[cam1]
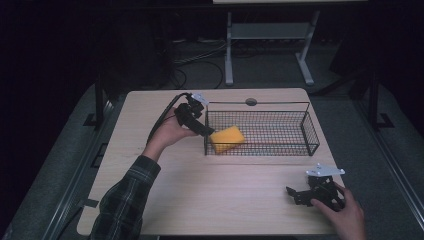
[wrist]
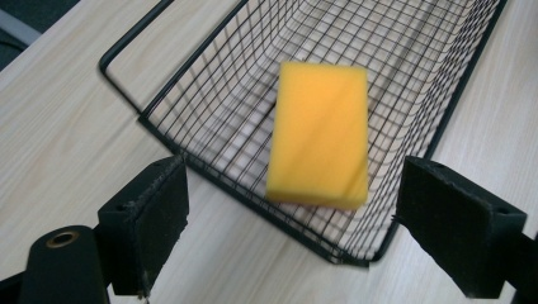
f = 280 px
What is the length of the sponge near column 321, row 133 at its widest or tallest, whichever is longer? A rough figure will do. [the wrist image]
112 mm.

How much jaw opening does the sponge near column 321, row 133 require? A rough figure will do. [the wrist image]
68 mm.

